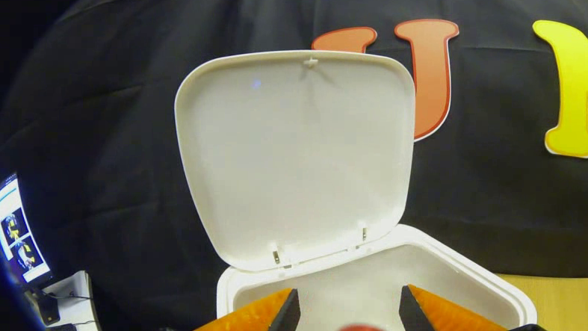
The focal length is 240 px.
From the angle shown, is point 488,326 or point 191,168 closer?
point 488,326

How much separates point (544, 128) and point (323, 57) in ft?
1.264

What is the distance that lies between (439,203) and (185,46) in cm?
75.6

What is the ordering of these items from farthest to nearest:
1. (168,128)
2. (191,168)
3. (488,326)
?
(168,128) > (191,168) > (488,326)

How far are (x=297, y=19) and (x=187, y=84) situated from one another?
496 millimetres

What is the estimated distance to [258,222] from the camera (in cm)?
18.3

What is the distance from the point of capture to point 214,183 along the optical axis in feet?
0.543

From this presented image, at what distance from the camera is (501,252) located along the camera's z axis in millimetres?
316

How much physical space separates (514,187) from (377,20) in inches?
17.92

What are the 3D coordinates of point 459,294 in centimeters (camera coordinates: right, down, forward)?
(13.3, 12.2, 13.6)

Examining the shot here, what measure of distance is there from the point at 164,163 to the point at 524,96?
2.551ft

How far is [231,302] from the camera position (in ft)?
0.484

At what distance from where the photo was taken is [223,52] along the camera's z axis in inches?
23.21

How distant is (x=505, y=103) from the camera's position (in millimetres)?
267

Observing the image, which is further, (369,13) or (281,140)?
(369,13)

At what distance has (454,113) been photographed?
332mm

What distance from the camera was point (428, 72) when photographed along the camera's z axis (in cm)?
34.4

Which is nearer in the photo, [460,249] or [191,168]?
[191,168]

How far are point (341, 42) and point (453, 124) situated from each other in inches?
11.58

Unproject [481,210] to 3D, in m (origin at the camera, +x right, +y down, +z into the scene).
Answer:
(0.338, 0.087, 0.330)

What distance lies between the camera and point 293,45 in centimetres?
50.4

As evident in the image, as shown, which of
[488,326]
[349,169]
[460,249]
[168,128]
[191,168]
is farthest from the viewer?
[168,128]

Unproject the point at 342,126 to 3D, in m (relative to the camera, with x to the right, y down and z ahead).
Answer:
(0.037, -0.035, 0.182)
